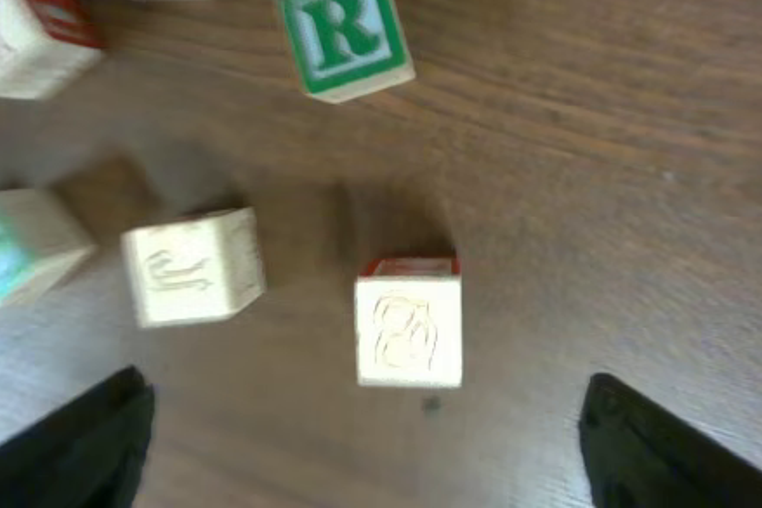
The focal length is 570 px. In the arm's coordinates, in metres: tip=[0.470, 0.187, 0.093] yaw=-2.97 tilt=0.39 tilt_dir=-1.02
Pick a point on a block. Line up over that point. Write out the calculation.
Block: pixel (408, 288)
Going straight down, the gripper lands at: (397, 305)
Gap right in the image ≈ 0.003 m
Gap up in the image ≈ 0.005 m
Image right, in the arm's axes = (cos(yaw), sin(yaw)) = (cos(-2.97), sin(-2.97)) = (-0.985, -0.171)
Image up, in the arm's axes = (-sin(yaw), cos(yaw)) = (0.171, -0.985)
Move = gap right × image right + gap up × image up = 0.003 × (-0.985, -0.171) + 0.005 × (0.171, -0.985) = (-0.002, -0.005) m
Target = tip + move = (0.470, 0.187) + (-0.002, -0.005) = (0.468, 0.182) m
Length of the move = √((-0.002)² + (-0.005)²) = 0.005 m
Already lined up (within 0.02 m)? 0.005 < 0.02, so yes
